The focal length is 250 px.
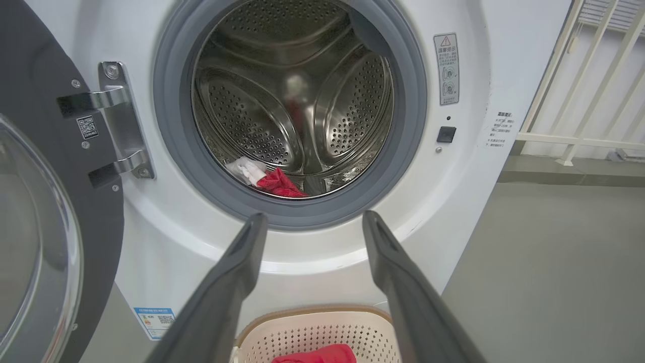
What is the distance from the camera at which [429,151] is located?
13.42 inches

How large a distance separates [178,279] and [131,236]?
9.7cm

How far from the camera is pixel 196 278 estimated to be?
392 millimetres

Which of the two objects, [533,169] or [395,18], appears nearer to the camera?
[395,18]

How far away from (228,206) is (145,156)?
120 millimetres

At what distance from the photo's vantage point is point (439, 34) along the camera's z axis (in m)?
0.267

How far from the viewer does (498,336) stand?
1.968 feet

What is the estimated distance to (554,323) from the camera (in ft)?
2.121

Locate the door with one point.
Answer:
(30, 61)

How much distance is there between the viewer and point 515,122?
0.310 m

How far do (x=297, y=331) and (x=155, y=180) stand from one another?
374mm

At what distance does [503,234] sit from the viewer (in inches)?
38.69

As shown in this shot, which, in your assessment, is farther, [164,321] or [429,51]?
[164,321]

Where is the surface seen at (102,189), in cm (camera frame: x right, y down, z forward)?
(-21.6, -0.4, 23.5)

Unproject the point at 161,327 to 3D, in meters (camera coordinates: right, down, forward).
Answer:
(-0.303, 0.254, 0.455)

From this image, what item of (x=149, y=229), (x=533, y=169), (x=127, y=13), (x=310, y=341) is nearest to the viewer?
(x=127, y=13)

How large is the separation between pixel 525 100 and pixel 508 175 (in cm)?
126.9

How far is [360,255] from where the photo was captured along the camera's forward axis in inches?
17.08
